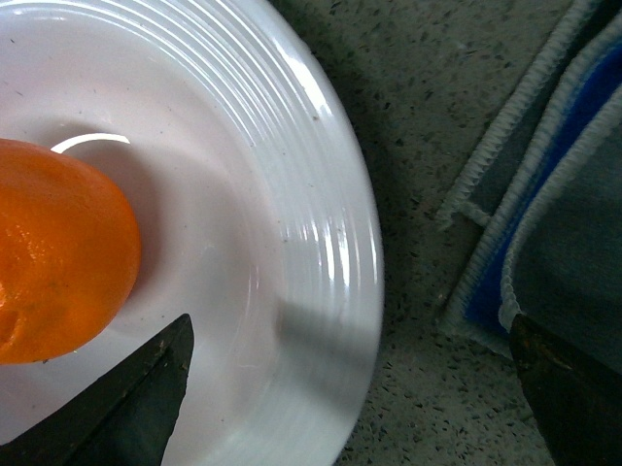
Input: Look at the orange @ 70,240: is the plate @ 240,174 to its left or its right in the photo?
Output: right
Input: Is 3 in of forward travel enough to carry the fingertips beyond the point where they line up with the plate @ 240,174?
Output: yes
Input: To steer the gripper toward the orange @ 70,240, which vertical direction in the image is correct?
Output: up
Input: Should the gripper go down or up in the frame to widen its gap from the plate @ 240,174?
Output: down
